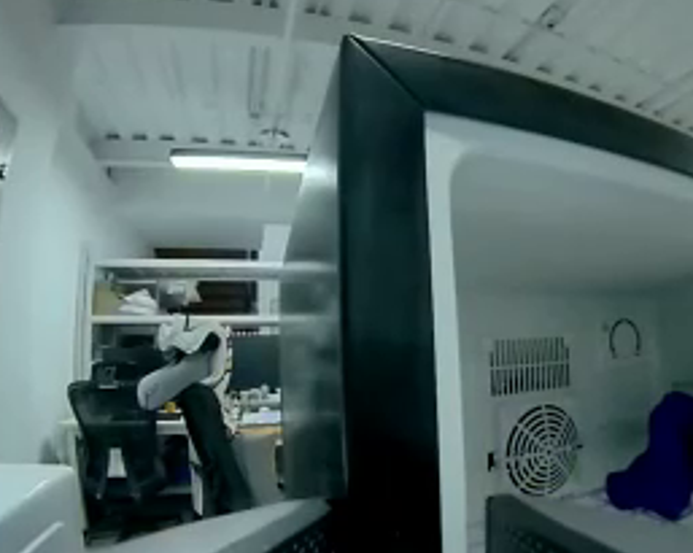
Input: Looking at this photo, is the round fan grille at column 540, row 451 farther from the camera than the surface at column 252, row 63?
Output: Nope.
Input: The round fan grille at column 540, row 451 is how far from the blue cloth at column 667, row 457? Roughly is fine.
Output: 11 centimeters.
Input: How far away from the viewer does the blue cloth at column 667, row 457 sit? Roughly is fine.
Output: 25 centimeters.
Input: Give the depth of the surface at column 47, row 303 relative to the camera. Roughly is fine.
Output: 242 centimeters.
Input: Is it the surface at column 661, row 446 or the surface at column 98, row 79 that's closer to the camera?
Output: The surface at column 661, row 446.
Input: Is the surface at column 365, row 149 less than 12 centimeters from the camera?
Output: Yep.
